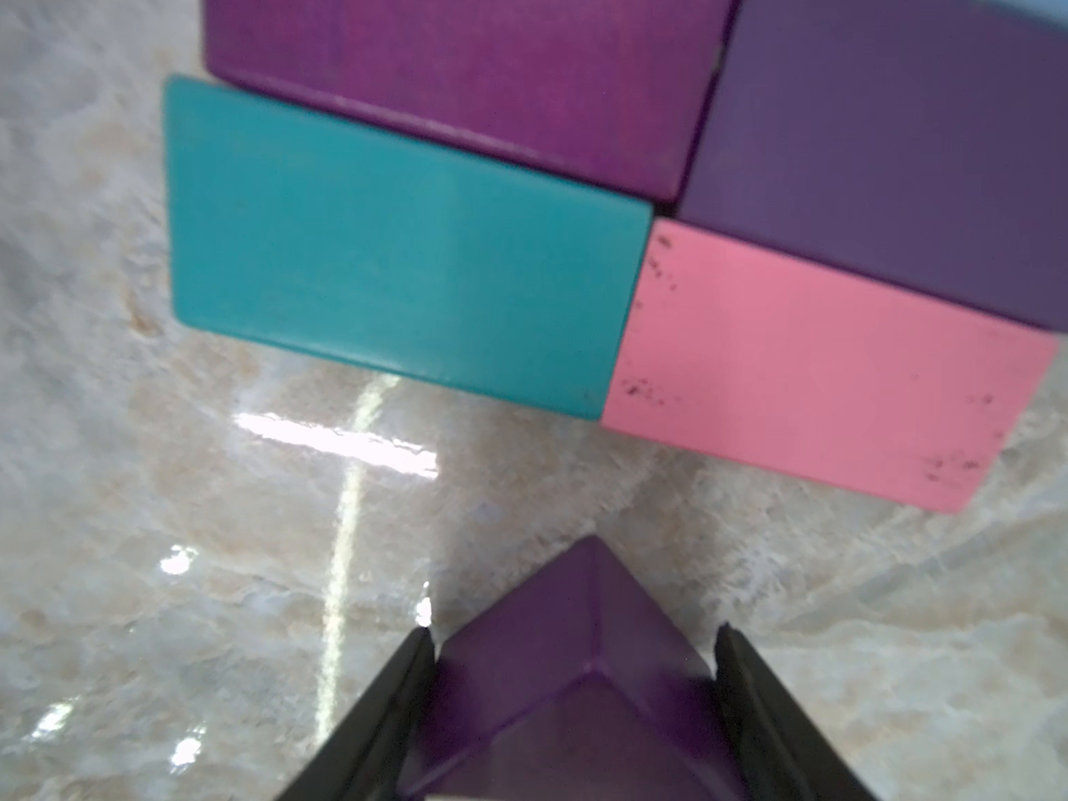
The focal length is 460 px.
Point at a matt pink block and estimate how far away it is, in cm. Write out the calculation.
Pixel: (824, 376)
Edges: (627, 321), (1012, 427)
Size in pixels = sqrt((1012 - 627)^2 + (427 - 321)^2) = 399 px
Physical size ≈ 6.2 cm
Distance from the camera = focal length * physical size / size in pixels = 460 * 6.2 / 399 = 7.1 cm
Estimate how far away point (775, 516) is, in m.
0.093
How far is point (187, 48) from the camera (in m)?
0.066
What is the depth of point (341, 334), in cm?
6.5
